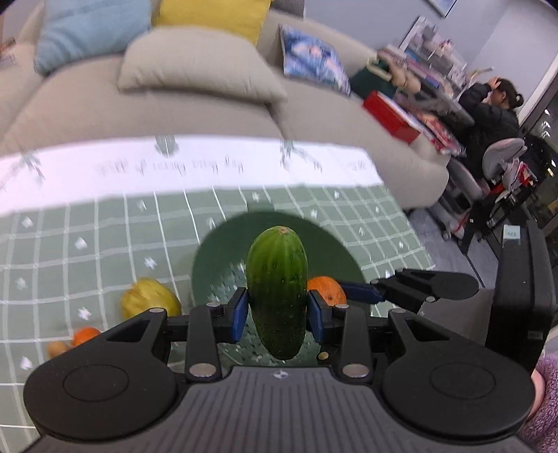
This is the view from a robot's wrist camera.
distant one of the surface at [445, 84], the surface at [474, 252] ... the surface at [474, 252]
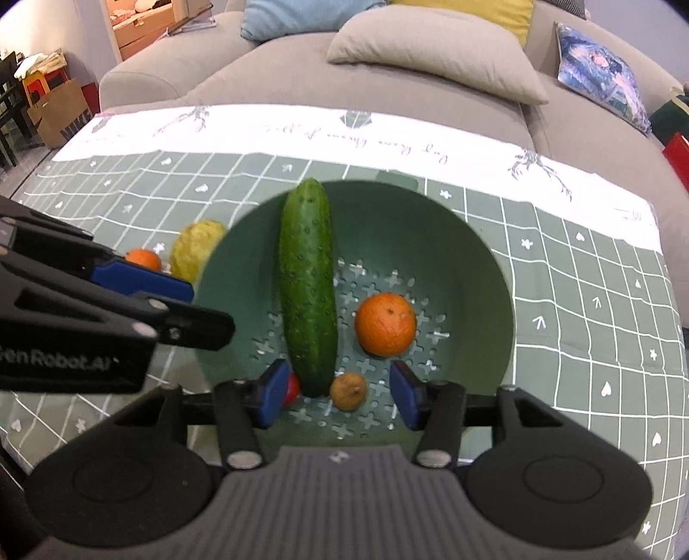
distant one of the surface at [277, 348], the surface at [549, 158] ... the surface at [549, 158]
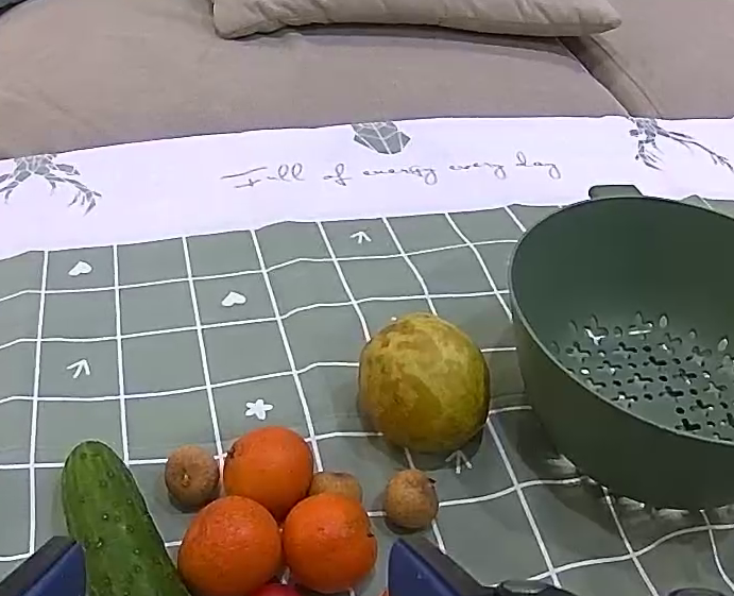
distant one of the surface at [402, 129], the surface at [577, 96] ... the surface at [577, 96]
